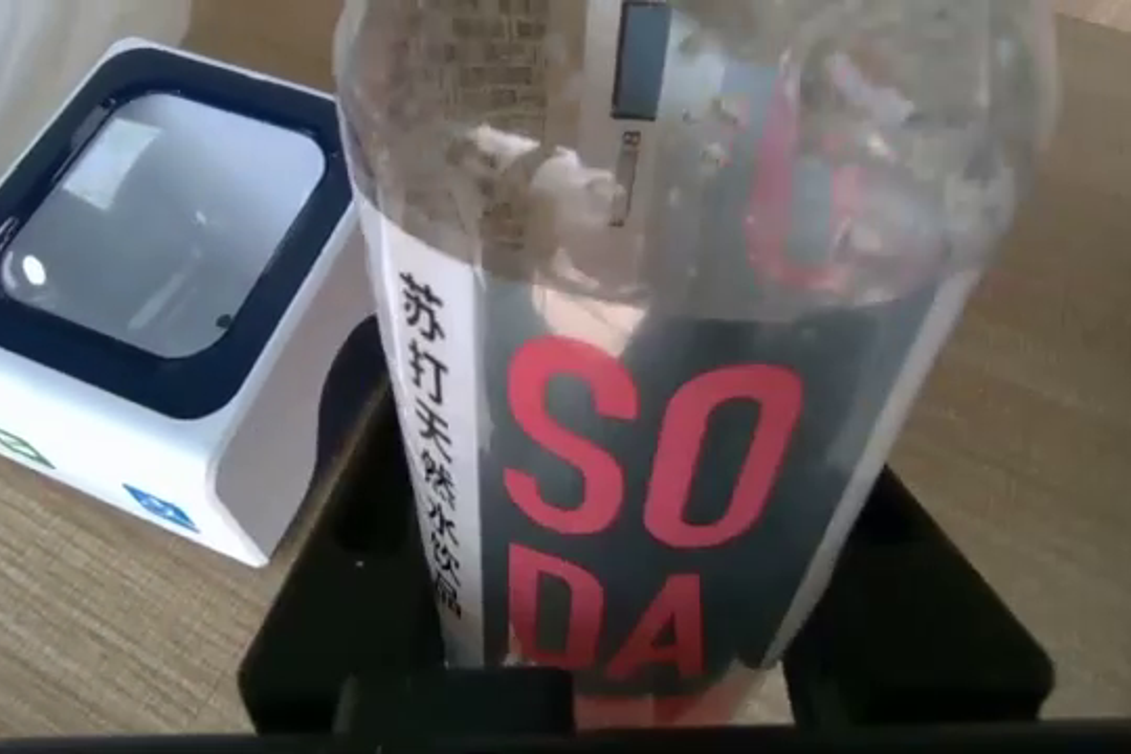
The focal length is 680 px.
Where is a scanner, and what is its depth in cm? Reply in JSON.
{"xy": [137, 398], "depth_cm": 14.1}
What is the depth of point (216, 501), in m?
0.145
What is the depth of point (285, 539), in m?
0.185
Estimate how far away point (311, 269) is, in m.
0.155
